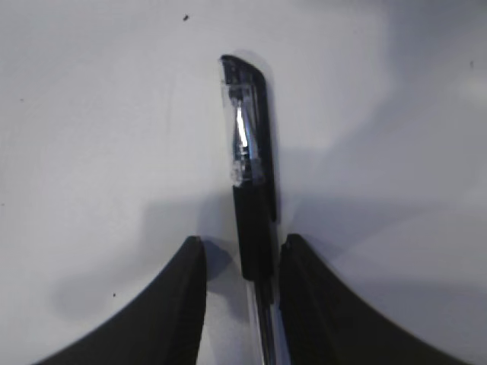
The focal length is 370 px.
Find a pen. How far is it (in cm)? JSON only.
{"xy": [242, 83], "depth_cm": 11.3}
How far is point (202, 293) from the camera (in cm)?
10.7
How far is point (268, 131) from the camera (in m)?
0.12
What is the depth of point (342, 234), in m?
0.12
